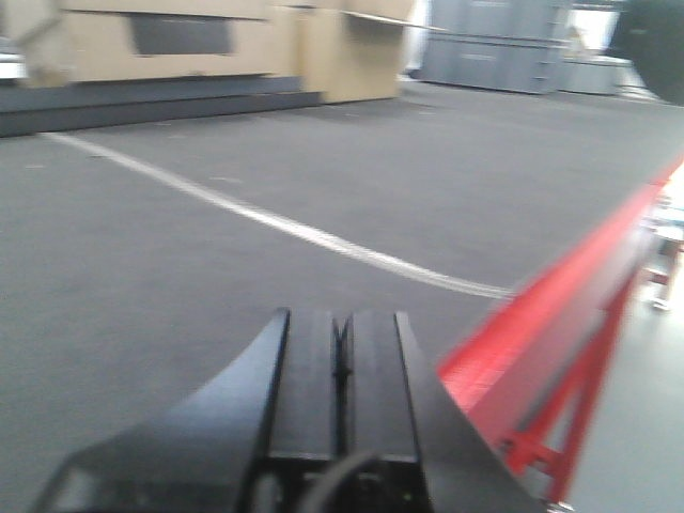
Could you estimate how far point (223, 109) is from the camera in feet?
4.007

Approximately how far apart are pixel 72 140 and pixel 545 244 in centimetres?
78.7

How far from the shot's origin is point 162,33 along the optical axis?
3.364 feet

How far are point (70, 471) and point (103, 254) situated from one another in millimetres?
469

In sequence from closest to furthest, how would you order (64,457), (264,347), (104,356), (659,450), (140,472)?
(140,472) → (264,347) → (64,457) → (104,356) → (659,450)

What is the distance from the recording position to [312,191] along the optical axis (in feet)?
2.357

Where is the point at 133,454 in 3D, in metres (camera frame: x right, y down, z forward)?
(-0.025, 0.028, 0.068)

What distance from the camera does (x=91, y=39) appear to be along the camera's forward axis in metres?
0.933

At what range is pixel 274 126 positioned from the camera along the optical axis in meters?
1.182

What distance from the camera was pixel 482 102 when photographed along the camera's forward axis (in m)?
1.973

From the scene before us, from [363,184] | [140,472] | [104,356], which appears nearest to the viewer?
[140,472]

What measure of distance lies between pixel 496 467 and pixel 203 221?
543 mm

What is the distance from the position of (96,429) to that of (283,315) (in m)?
0.215

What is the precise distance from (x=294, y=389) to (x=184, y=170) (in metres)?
0.722

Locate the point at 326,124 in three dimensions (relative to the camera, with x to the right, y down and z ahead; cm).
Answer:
(-1.1, -25.5, 124.7)

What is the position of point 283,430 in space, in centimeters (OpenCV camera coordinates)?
(-0.8, 3.2, 8.6)

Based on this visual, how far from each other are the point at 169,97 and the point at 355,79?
2.076 feet

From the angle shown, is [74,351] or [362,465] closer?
[362,465]

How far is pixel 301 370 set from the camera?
101 millimetres

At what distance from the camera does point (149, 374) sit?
33.0cm

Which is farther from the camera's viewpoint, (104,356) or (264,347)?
(104,356)

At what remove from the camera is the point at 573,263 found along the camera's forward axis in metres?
0.547

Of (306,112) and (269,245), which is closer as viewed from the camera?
(269,245)
